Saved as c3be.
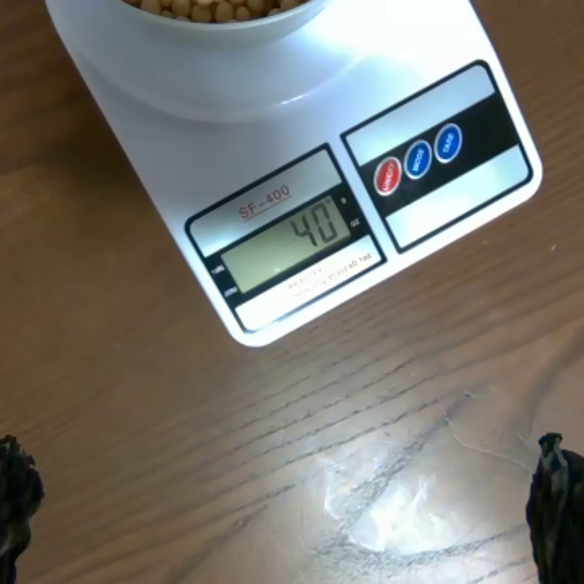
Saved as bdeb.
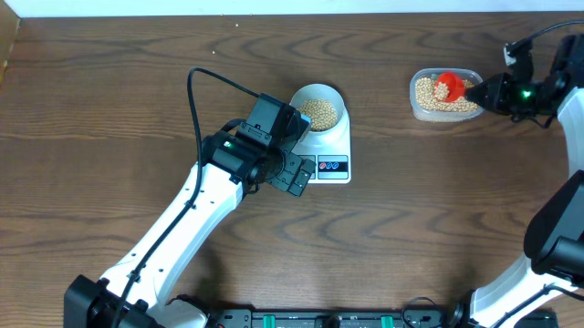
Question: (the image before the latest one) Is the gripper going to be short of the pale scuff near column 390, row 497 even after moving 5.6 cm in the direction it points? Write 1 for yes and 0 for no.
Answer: 1

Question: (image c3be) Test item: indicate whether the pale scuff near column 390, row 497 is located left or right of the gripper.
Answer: Right.

